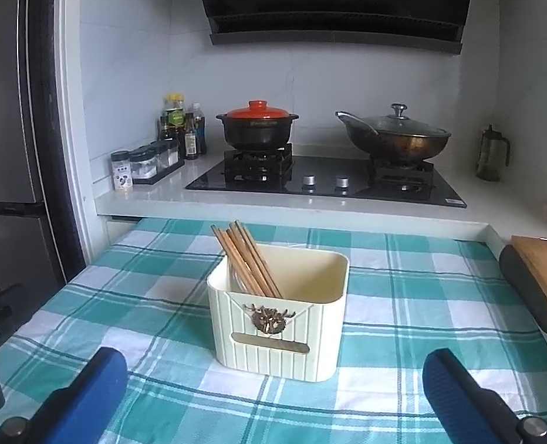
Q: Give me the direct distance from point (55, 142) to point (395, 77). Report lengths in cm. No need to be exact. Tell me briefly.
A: Best guess: 112 centimeters.
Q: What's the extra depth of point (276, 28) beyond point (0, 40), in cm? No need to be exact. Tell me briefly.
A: Roughly 39 centimeters.
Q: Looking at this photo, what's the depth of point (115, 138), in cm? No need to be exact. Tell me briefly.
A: Depth: 100 centimeters.
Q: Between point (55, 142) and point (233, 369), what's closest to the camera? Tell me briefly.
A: The nearer one is point (233, 369).
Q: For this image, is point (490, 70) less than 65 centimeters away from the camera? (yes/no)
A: no
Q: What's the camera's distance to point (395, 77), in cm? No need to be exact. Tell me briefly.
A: That's 118 centimeters.
